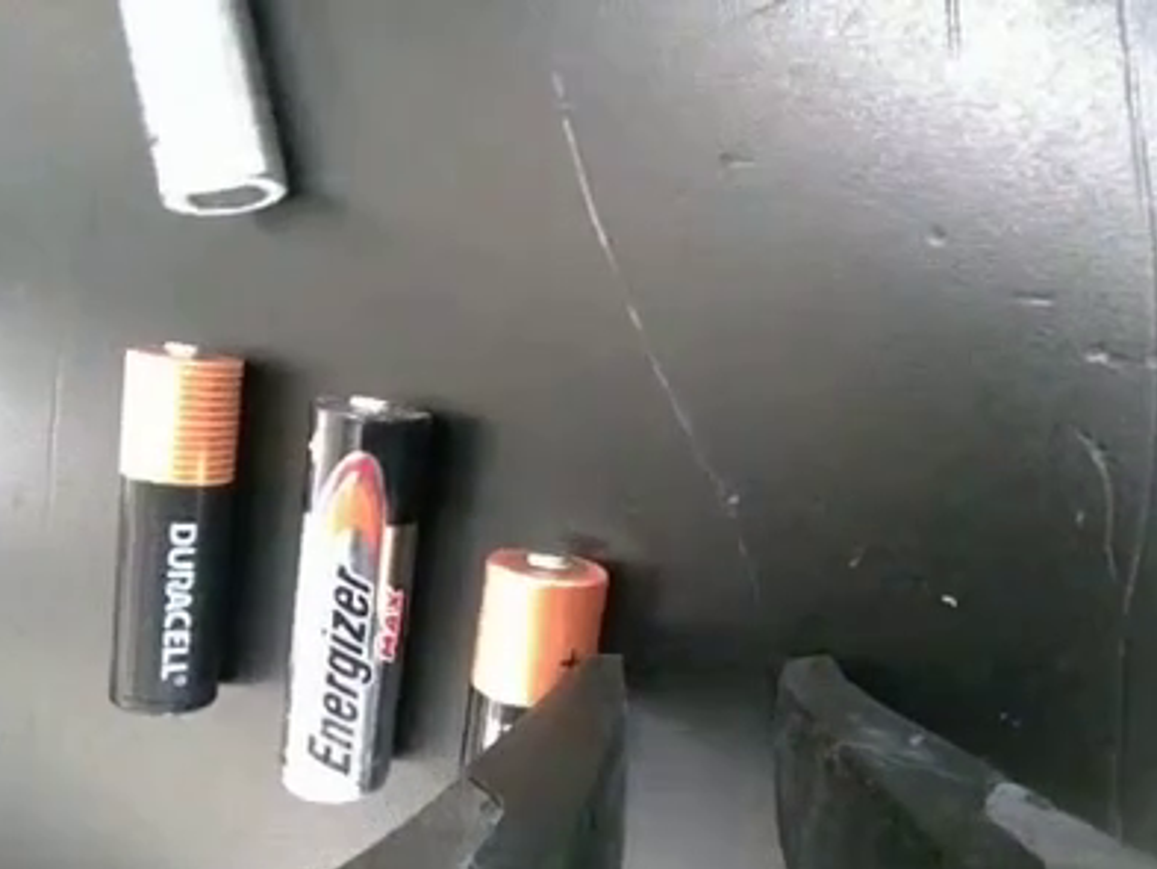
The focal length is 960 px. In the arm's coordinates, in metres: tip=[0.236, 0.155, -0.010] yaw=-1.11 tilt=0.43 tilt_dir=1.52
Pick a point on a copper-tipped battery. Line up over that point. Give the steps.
Copper-tipped battery: at (528, 643)
Where the gripper would land: (696, 694)
Error right in the picture ≈ -0.017 m
Error up in the picture ≈ 0.006 m
Picture right, in the arm's axes = (cos(yaw), sin(yaw)) = (cos(-1.11), sin(-1.11)) = (0.445, -0.896)
Picture up, in the arm's axes = (-sin(yaw), cos(yaw)) = (0.896, 0.445)
Move = error right × picture right + error up × picture up = -0.017 × (0.445, -0.896) + 0.006 × (0.896, 0.445) = (-0.002, 0.018) m
Goal = tip + move = (0.236, 0.155) + (-0.002, 0.018) = (0.234, 0.173) m
Length of the move = √((-0.002)² + 0.018²) = 0.018 m
Lined up before moving (within 0.02 m)? 0.018 < 0.02, so yes
